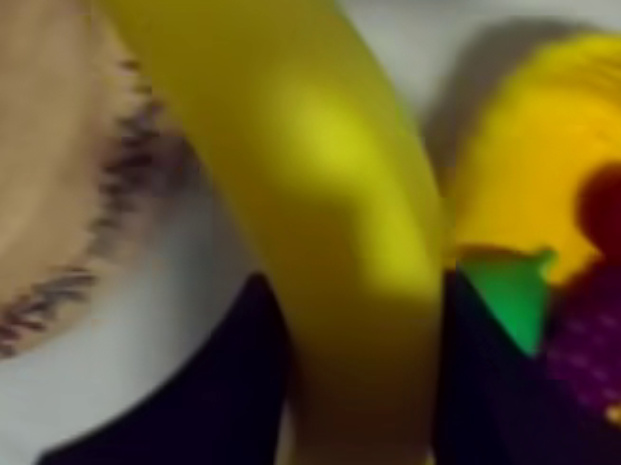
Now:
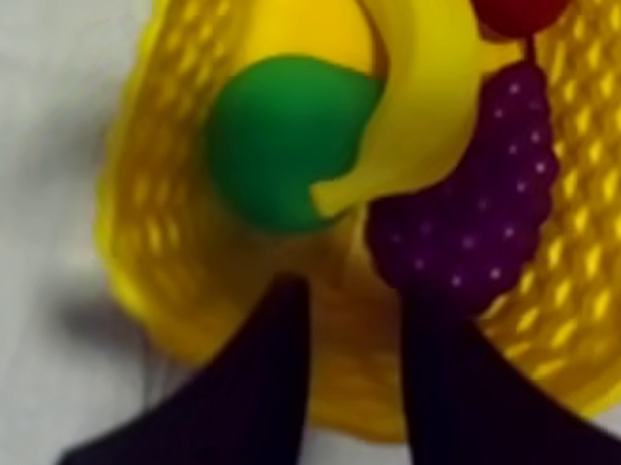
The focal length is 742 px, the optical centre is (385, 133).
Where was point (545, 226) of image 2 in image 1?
out of view
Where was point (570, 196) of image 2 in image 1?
out of view
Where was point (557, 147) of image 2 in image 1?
out of view
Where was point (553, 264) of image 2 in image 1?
out of view
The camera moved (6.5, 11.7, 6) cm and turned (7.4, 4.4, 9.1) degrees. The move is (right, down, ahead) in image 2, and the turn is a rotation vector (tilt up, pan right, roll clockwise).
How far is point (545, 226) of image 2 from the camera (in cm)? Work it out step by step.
In image 1: out of view, so can't triangulate
Depth by eye: about 28.9 cm
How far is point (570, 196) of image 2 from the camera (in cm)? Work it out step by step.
In image 1: out of view, so can't triangulate
Depth by eye: about 28.4 cm
